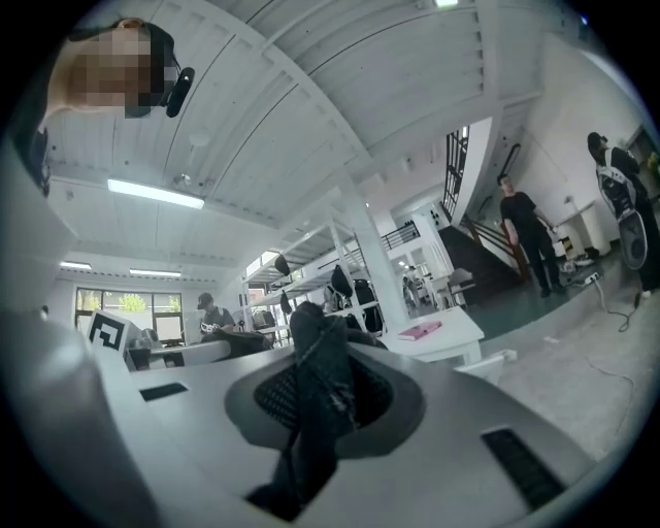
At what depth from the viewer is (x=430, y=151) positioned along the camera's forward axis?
540.5cm

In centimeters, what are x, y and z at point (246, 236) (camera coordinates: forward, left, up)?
(295.1, 180.1, 58.5)

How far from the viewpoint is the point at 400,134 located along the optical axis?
1586mm

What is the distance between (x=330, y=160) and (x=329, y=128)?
1.537 ft

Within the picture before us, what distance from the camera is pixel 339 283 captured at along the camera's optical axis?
124.7cm

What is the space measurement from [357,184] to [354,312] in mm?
1774

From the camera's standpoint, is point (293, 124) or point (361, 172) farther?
point (361, 172)

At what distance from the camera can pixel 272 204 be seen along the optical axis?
239.0 centimetres

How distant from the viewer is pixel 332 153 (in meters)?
1.78

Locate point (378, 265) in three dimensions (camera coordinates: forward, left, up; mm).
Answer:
(1607, -483, -8)

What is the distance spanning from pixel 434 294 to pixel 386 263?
2188 millimetres

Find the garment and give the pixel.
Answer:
[322, 383]

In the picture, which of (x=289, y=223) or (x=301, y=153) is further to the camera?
(x=289, y=223)

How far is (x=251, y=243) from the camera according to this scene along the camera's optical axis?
3.23m

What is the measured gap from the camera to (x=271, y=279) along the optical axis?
2.69 m

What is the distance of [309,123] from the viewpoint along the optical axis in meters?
1.32

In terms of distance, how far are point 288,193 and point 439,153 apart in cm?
762.9

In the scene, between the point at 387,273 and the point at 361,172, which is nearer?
the point at 387,273
